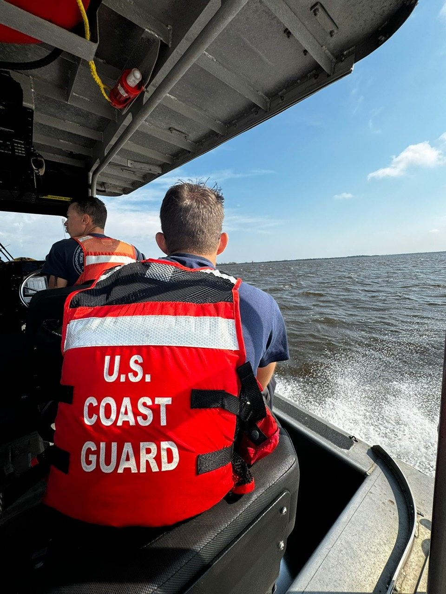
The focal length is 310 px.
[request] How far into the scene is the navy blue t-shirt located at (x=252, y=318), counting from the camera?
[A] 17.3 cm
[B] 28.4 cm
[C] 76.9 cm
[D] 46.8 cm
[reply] C
